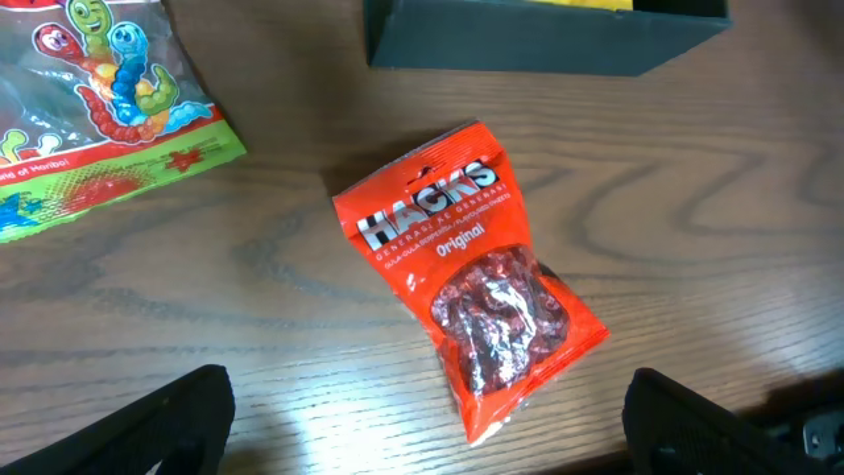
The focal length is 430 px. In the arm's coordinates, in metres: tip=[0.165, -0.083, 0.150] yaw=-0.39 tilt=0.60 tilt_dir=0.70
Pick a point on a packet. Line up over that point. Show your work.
Packet: pixel (431, 215)
Going straight down, the gripper lands at: (338, 313)
Offset right in the image ≈ 0.048 m
Offset up in the image ≈ 0.057 m
Image right, in the arm's axes = (cos(yaw), sin(yaw)) = (cos(-0.39), sin(-0.39)) = (0.925, -0.380)
Image up, in the arm's axes = (-sin(yaw), cos(yaw)) = (0.380, 0.925)
Move = offset right · image right + offset up · image up = 0.048 · (0.925, -0.380) + 0.057 · (0.380, 0.925) = (0.066, 0.034) m
Goal = tip + move = (0.165, -0.083) + (0.066, 0.034) = (0.231, -0.049) m
Length of the move = √(0.066² + 0.034²) = 0.074 m
Lined up already (within 0.02 m)? 0.074 ≥ 0.02, so no
